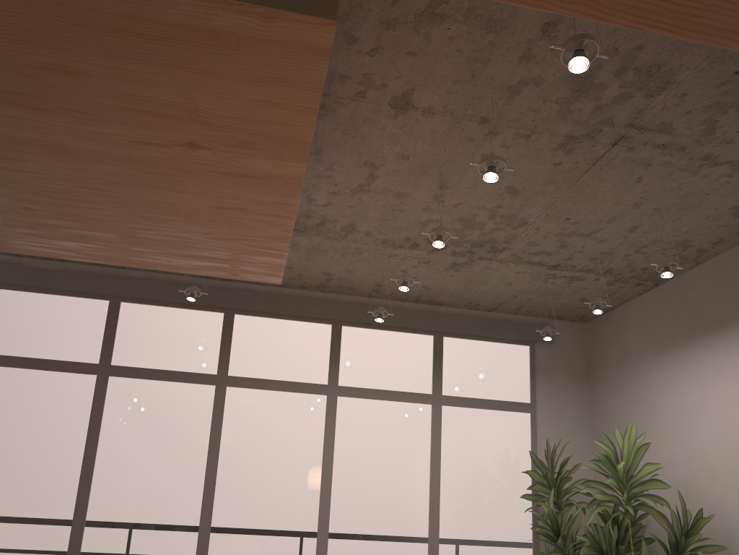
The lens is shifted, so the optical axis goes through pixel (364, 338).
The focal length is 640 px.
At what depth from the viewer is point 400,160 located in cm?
383

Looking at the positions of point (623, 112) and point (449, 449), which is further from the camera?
point (449, 449)

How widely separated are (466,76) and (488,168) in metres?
0.46

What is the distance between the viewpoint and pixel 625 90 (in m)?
3.10

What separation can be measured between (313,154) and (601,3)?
2215mm

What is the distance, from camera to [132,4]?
1702mm

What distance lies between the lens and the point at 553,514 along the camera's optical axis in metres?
5.15

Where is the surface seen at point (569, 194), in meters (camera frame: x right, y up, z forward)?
(1.32, 0.93, 4.11)

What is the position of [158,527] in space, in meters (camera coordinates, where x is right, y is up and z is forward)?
(-1.74, -1.59, 5.38)

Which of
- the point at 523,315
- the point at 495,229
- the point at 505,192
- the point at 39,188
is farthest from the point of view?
the point at 523,315

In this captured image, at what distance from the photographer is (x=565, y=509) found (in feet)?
20.1

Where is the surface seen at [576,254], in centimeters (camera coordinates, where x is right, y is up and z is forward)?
(166, 67, 501)

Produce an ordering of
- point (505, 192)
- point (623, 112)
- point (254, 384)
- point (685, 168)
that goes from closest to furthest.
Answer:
1. point (623, 112)
2. point (685, 168)
3. point (505, 192)
4. point (254, 384)

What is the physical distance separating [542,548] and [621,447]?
173 cm

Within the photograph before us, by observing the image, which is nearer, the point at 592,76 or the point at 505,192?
the point at 592,76

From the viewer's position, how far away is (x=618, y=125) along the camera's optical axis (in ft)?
11.1

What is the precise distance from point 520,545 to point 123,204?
186 inches

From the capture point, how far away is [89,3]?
5.59 feet

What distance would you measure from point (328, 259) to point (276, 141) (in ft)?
10.2

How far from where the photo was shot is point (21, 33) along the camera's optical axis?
6.01 ft

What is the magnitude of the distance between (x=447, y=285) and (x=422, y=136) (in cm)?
237

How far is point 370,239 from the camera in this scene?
16.2ft

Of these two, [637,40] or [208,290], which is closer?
[637,40]
